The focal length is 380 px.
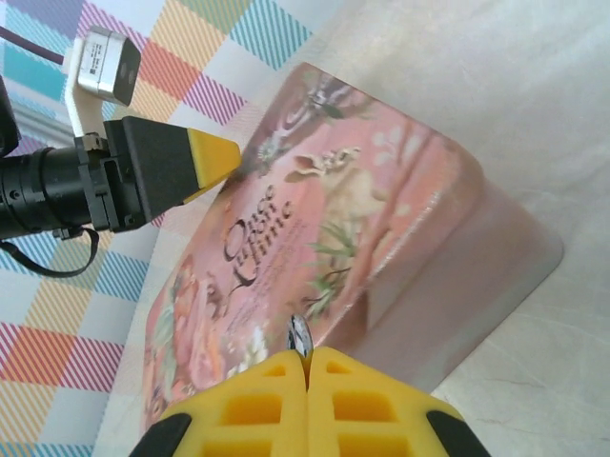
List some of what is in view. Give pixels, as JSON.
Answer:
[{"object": "key", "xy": [299, 335]}]

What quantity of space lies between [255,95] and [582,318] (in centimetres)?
53.7

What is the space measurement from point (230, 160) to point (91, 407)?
2.179ft

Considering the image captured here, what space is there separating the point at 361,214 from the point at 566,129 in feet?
0.385

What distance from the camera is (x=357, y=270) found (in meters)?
0.131

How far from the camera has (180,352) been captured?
0.231 meters

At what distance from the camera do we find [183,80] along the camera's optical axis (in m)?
0.613

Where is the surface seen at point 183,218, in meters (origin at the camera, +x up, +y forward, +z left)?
(0.020, 0.665, 0.208)

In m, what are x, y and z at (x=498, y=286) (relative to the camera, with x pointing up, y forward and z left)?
(-0.023, 0.152, -0.081)

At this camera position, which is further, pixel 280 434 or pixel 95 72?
pixel 95 72

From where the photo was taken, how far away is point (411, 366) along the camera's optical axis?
0.163 metres

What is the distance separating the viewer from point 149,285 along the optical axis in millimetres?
694

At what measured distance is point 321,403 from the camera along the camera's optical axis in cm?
6.6

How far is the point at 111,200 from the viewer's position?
216 mm

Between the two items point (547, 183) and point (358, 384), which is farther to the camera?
point (547, 183)

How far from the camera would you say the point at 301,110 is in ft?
0.703

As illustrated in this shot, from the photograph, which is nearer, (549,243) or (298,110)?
(549,243)

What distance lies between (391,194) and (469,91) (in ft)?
0.481
